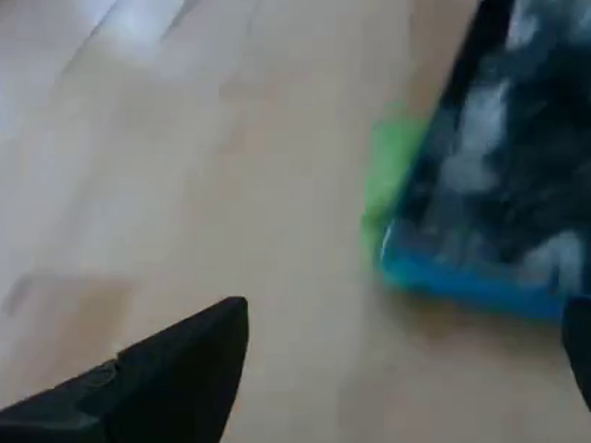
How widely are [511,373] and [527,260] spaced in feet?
0.112

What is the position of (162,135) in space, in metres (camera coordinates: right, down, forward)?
(-0.060, -0.039, 0.229)

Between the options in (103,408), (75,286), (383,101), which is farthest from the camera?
(383,101)

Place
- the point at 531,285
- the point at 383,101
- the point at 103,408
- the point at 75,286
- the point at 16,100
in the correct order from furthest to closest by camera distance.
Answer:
the point at 16,100 > the point at 383,101 > the point at 75,286 > the point at 531,285 > the point at 103,408

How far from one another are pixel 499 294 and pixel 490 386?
28 mm

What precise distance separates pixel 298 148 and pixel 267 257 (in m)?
0.056

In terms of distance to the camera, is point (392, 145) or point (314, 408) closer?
point (314, 408)

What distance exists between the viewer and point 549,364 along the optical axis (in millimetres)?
132

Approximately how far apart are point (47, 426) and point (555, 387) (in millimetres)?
129

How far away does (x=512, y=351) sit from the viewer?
13.6cm

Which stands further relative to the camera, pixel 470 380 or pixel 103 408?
pixel 470 380

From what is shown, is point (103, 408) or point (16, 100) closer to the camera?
point (103, 408)

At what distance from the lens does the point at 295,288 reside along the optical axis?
0.166m

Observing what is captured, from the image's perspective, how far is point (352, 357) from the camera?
146mm

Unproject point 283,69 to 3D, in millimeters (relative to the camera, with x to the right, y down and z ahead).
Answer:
(-5, -76, 244)

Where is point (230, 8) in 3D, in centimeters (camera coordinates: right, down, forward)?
(-3.7, -12.6, 29.0)

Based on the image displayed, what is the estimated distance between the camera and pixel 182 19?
0.291 m

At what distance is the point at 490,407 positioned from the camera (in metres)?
0.128

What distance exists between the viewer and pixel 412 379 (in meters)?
0.138

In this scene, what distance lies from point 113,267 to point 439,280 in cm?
12.1

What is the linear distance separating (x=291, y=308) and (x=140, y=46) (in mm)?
193

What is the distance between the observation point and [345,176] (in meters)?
0.193

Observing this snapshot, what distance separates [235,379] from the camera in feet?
0.326
